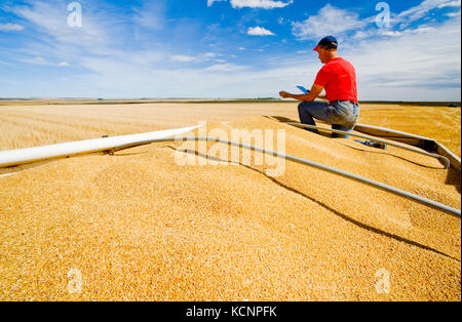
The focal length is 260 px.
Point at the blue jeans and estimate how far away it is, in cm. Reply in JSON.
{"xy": [330, 115], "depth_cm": 311.5}
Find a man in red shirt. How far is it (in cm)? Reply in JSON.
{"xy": [334, 91], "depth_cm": 305.0}
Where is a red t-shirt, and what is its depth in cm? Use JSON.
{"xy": [338, 80], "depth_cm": 298.4}
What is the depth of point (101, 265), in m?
1.224
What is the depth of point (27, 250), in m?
1.256
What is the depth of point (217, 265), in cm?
128.0
